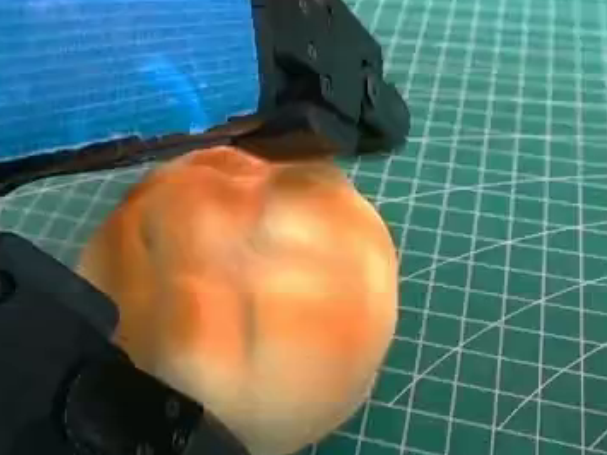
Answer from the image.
<question>does the roll at x=247, y=288 sit further than 0.05 meters away from the lens
Reply YES or NO.</question>
<answer>YES.</answer>
<question>which is nearer, the point at x=216, y=211 or the point at x=495, y=289</question>
<answer>The point at x=216, y=211, I think.</answer>
<question>how far away is the point at x=421, y=277 from the camera in this shot</question>
<answer>0.185 meters from the camera.</answer>
<question>How much distance lies between the point at x=421, y=277 and the roll at x=247, y=288, point to point?</question>
<answer>About 0.072 meters.</answer>
<question>Need depth of the point at x=388, y=214 from the camera.</question>
<answer>The point at x=388, y=214 sits about 0.202 meters away.</answer>
<question>how far is the point at x=448, y=339 from the point at x=518, y=122 in real life</question>
<answer>It comes to 0.093 meters.</answer>
<question>Is the distance from the camera to the point at x=518, y=122 greater than the distance to the point at x=313, y=390? Reply YES or NO.</question>
<answer>YES.</answer>
